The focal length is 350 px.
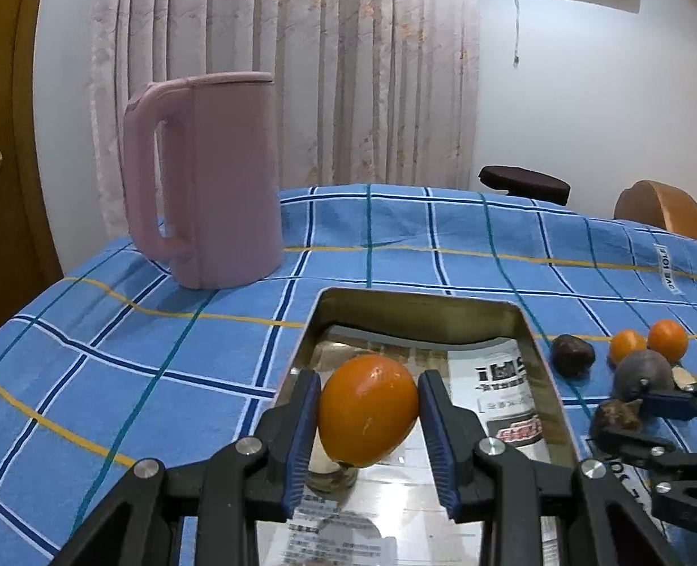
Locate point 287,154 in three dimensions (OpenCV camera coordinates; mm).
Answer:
(-227, -472, 1209)

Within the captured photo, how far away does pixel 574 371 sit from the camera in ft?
0.717

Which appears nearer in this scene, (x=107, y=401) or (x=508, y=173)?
(x=107, y=401)

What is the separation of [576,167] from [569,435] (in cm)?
268.3

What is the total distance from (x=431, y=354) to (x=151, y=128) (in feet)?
0.936

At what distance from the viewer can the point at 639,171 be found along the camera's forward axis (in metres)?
1.770

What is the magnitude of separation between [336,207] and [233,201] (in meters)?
0.162

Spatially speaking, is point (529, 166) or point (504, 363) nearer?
point (504, 363)

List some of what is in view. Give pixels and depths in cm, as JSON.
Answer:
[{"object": "tin", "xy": [422, 304], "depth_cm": 24.7}, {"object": "orange fruit", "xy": [367, 411], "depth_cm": 10.1}]

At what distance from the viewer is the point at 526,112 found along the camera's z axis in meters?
2.128

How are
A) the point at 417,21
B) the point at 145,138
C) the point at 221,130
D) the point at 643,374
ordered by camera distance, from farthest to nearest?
the point at 417,21 → the point at 221,130 → the point at 145,138 → the point at 643,374

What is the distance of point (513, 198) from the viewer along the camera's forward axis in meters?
0.442

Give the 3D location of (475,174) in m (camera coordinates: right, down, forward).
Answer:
(0.985, -0.856, 2.502)

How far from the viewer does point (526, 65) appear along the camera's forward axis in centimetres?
195.1

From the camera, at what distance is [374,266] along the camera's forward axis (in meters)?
0.383

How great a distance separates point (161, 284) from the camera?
340 mm

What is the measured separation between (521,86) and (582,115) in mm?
504

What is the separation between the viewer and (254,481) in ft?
0.225
